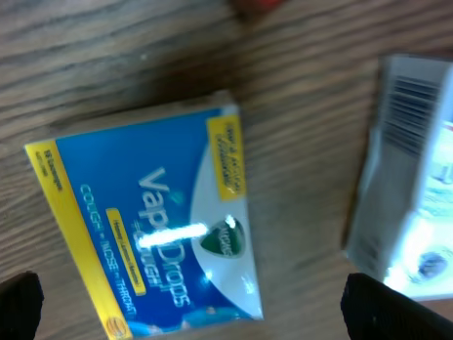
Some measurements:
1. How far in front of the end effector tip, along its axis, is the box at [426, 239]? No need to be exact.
0.04 m
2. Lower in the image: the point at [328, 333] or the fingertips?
The point at [328, 333]
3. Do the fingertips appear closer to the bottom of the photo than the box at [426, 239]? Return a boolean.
True
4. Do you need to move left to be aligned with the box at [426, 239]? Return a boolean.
False
